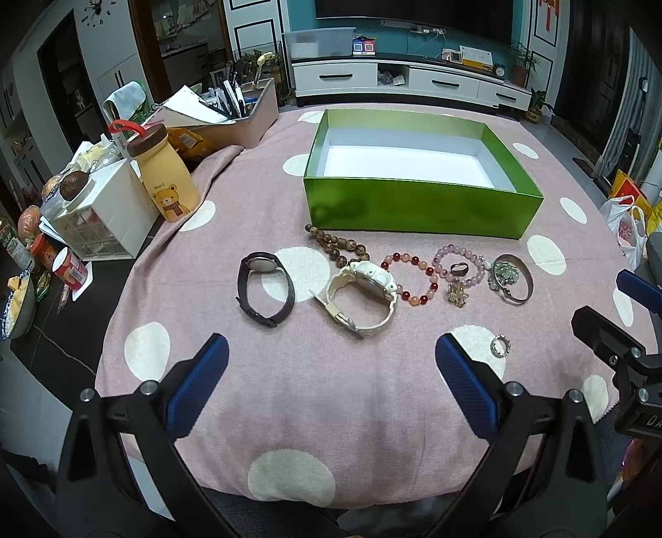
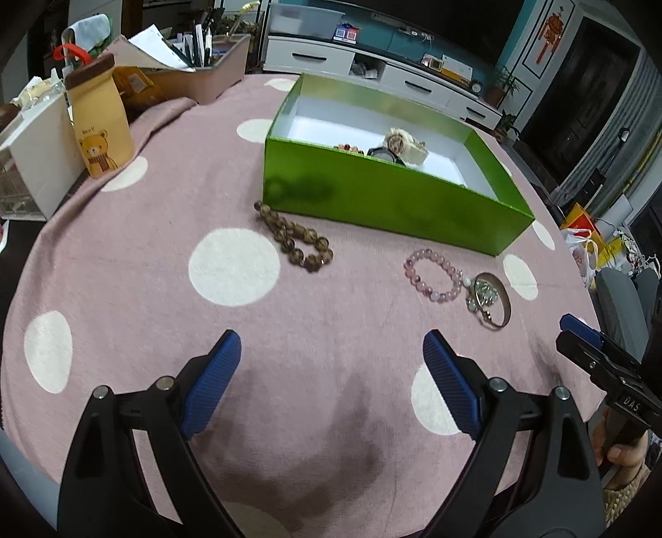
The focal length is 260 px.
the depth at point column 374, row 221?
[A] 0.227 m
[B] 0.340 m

A

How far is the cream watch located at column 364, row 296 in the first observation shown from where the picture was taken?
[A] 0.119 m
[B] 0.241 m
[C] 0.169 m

B

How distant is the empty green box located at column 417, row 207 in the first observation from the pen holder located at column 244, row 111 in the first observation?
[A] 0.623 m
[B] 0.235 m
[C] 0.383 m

C

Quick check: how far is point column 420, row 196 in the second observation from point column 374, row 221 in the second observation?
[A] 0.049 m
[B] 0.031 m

A

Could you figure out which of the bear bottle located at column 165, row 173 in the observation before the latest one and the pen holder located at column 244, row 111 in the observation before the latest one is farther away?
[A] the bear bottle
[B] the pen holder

B

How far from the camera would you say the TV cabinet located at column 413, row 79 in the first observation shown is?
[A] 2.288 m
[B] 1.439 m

B

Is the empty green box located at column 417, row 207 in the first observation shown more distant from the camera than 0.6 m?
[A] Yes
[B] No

B

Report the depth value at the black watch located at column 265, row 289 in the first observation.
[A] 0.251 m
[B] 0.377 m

A

